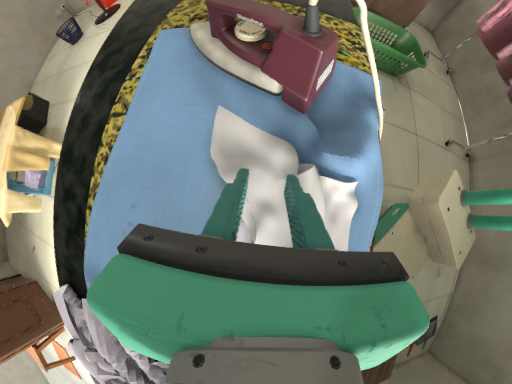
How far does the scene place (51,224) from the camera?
34.52 inches

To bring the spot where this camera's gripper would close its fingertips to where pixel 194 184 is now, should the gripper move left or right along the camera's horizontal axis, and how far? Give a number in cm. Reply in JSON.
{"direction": "left", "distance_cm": 9.5}

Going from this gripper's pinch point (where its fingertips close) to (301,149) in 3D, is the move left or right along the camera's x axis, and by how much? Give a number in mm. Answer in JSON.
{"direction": "right", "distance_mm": 50}

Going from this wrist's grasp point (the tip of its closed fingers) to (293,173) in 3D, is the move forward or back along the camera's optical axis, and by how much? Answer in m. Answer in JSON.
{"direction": "forward", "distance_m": 0.027}

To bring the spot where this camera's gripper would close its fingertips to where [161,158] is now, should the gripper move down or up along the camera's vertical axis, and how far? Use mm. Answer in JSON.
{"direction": "up", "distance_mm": 37}

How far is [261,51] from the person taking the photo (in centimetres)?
20.6

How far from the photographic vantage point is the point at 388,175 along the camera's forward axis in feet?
3.07

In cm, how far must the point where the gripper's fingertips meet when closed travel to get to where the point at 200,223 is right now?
10.9

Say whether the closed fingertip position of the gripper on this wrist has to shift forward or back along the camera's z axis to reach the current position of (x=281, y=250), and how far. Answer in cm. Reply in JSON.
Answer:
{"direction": "back", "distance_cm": 13.1}

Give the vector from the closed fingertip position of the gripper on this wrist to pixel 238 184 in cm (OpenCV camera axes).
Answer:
(-2.6, 0.5, -4.8)

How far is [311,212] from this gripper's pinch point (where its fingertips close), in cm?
8.6

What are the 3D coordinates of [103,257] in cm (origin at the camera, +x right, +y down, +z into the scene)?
(-25.7, 11.0, 24.0)

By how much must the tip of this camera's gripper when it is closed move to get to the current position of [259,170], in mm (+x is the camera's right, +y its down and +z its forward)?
(-7, -16, 34)

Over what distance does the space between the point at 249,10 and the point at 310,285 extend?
0.27m

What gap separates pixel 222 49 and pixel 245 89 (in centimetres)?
7.4

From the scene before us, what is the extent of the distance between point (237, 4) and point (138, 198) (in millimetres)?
297

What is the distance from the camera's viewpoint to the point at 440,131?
96.9cm

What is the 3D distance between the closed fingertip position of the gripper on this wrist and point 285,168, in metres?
0.05

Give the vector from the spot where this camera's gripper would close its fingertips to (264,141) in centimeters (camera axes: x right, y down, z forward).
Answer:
(0.0, -5.6, 4.4)

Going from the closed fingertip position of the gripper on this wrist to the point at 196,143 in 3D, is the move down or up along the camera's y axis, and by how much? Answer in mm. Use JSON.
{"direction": "up", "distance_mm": 56}
